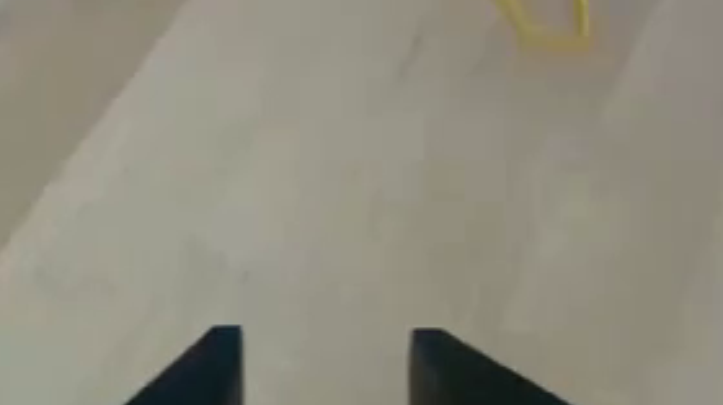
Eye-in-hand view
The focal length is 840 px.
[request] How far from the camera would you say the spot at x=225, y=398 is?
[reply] 3 inches.
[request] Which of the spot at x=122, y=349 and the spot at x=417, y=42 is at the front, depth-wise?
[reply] The spot at x=122, y=349.
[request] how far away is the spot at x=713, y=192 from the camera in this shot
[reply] 12 inches.
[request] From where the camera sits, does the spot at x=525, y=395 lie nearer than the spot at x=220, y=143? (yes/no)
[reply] Yes.
